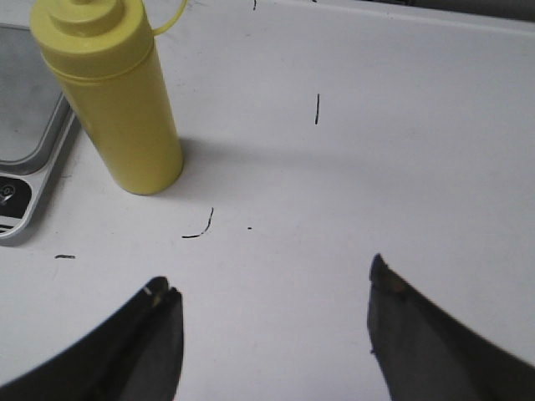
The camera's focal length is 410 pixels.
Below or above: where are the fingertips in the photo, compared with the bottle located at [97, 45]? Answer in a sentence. In the photo, the fingertips are below the bottle located at [97, 45].
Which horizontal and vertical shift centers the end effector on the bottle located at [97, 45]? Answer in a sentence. Shift it 92 millimeters to the left and 66 millimeters up.
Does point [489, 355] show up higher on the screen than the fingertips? No.
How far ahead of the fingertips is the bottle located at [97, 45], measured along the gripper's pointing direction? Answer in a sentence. The bottle located at [97, 45] is 132 millimeters ahead.
